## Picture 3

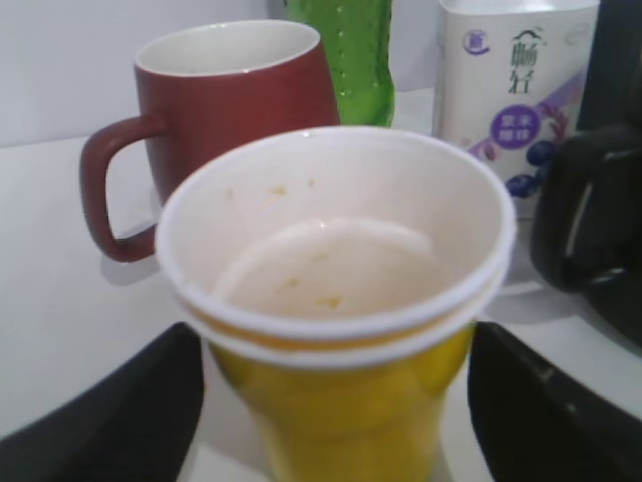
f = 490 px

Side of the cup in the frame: left.
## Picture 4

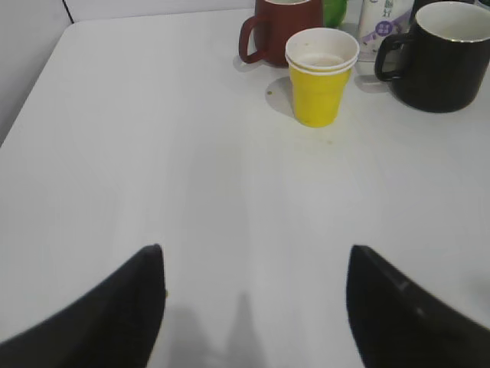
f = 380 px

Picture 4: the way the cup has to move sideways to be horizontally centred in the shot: left.
